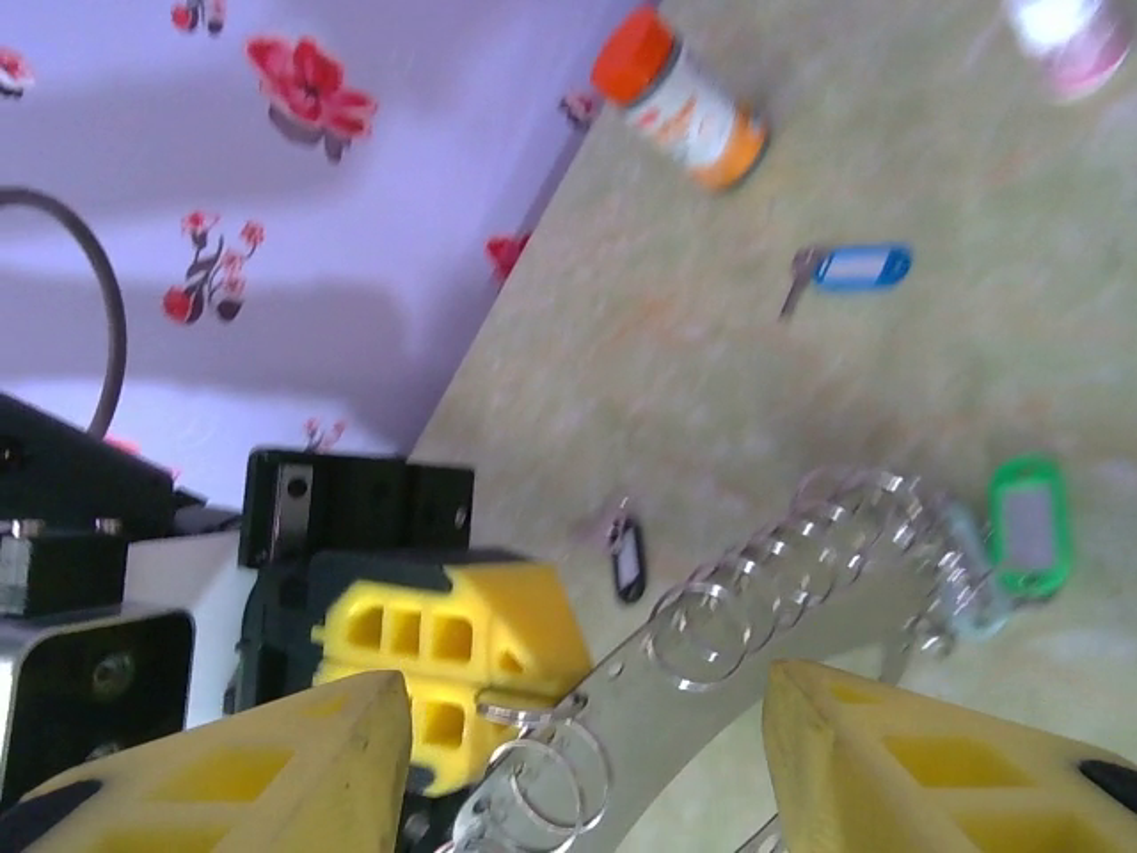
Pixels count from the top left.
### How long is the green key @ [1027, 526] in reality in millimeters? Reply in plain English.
About 49 mm.

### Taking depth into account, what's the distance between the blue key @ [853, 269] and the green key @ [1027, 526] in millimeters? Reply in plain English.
I get 150 mm.

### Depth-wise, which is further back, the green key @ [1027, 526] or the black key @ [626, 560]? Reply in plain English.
The black key is deeper.

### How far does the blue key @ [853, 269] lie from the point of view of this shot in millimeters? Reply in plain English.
329 mm.

